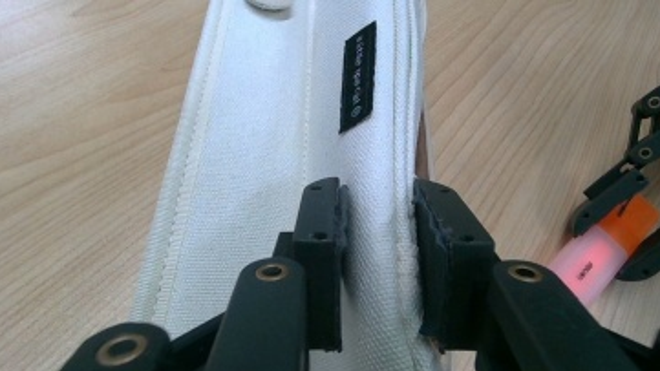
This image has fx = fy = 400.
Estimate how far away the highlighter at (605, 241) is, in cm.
18.0
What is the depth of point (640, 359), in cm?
6.3
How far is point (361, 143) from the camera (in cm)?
12.0
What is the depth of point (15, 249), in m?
0.15
